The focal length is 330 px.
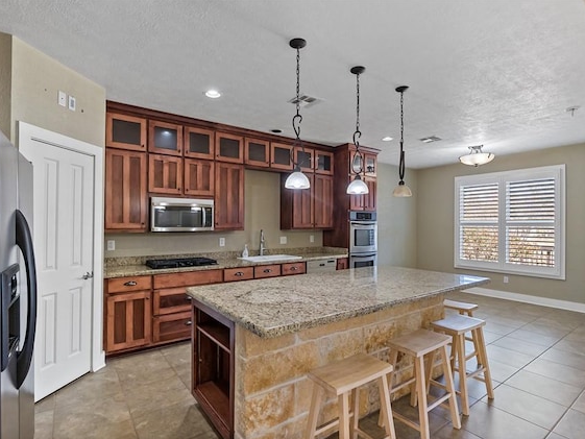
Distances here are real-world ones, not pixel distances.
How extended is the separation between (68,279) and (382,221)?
5460 millimetres

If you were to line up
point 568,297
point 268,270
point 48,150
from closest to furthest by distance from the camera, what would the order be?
point 48,150, point 268,270, point 568,297

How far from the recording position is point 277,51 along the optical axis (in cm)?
233

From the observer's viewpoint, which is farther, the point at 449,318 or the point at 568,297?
the point at 568,297

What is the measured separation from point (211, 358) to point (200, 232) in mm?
2051

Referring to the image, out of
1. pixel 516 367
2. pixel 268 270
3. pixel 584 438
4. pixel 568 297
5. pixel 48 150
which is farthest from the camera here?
pixel 568 297

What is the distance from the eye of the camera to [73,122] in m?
2.75

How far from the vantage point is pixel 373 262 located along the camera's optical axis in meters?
5.42

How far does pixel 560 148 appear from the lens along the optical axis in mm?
5208

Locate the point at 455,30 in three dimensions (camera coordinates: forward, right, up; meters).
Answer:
(2.05, 1.03, 1.19)

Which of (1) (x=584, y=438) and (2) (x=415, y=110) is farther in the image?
(2) (x=415, y=110)

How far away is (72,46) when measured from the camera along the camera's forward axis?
7.51 ft

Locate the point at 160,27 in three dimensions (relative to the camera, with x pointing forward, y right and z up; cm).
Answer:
(205, -83, 121)

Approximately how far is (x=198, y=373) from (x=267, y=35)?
7.93ft

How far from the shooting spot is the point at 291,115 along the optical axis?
3.73 metres

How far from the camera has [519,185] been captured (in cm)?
567

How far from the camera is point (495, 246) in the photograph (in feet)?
19.7

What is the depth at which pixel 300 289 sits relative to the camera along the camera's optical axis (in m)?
2.33

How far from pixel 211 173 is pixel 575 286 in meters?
5.75

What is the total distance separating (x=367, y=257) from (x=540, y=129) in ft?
9.48

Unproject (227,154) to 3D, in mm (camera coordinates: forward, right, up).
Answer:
(4207, -832, 835)

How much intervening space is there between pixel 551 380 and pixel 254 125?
4006mm

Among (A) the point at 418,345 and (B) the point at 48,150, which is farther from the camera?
(B) the point at 48,150
